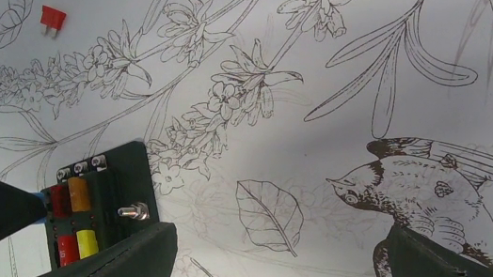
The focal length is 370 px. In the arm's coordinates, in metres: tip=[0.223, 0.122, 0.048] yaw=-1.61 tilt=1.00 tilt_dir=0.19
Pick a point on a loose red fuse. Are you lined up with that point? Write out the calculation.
Loose red fuse: pixel (52, 18)
Going straight down, the gripper lands at: (305, 230)
Offset right in the picture: about -0.178 m
Offset up in the picture: about 0.145 m
Picture right, in the arm's axes = (cos(yaw), sin(yaw)) = (cos(-1.61), sin(-1.61)) = (-0.039, -0.999)
Picture up, in the arm's axes = (-sin(yaw), cos(yaw)) = (0.999, -0.039)
Move = offset right * picture right + offset up * picture up = -0.178 * (-0.039, -0.999) + 0.145 * (0.999, -0.039) = (0.152, 0.172) m
Goal = tip + move = (0.223, 0.122) + (0.152, 0.172) = (0.375, 0.294) m
Length of the move = sqrt(0.152^2 + 0.172^2) = 0.230 m
Lined up (within 0.02 m)? 0.230 >= 0.02, so no
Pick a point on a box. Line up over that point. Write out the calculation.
Box: pixel (129, 180)
Going straight down, the gripper lands at: (305, 230)
Offset right in the picture: about -0.109 m
Offset up in the picture: about 0.030 m
Picture right, in the arm's axes = (cos(yaw), sin(yaw)) = (cos(-1.61), sin(-1.61)) = (-0.039, -0.999)
Picture up, in the arm's axes = (-sin(yaw), cos(yaw)) = (0.999, -0.039)
Move = offset right * picture right + offset up * picture up = -0.109 * (-0.039, -0.999) + 0.030 * (0.999, -0.039) = (0.034, 0.108) m
Goal = tip + move = (0.223, 0.122) + (0.034, 0.108) = (0.257, 0.230) m
Length of the move = sqrt(0.034^2 + 0.108^2) = 0.113 m
Lined up already (within 0.02 m)? 0.113 >= 0.02, so no
